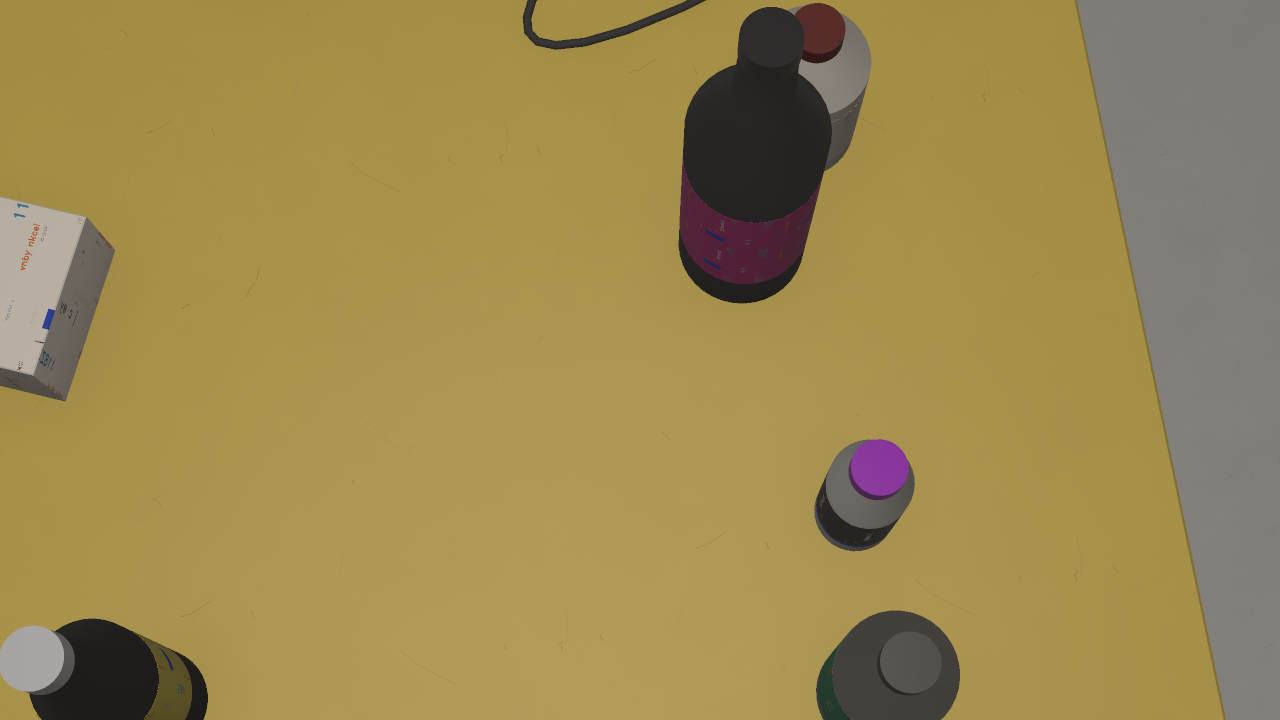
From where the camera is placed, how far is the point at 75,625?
969 millimetres

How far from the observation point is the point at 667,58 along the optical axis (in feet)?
3.965

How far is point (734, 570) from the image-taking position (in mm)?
1127

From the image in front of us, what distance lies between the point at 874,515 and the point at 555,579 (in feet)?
0.659

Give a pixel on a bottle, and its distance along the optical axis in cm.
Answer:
[864,494], 101.5 cm

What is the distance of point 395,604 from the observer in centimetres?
112.3

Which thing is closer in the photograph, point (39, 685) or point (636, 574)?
point (39, 685)

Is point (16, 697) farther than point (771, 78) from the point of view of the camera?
Yes

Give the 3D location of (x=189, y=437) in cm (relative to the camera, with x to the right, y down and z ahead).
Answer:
(-26.6, 4.6, 114.8)

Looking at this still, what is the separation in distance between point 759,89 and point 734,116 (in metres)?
0.042

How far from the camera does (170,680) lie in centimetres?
102.3

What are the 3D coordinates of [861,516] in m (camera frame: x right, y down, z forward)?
(0.118, 0.084, 1.039)

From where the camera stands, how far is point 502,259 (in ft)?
3.857

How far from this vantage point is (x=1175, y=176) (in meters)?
2.018

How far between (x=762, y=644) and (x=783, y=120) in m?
0.327

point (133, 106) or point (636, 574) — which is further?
point (133, 106)

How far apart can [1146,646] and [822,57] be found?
0.385m

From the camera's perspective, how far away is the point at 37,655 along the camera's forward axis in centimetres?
88.6
